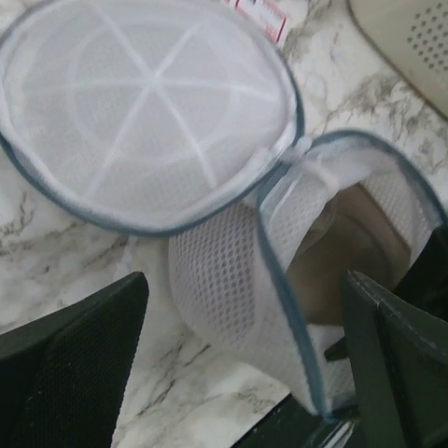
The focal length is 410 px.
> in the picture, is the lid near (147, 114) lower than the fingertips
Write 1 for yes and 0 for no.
0
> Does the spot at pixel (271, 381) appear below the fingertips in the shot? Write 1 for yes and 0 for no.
1
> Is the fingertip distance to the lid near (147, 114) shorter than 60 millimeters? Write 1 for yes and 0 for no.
0
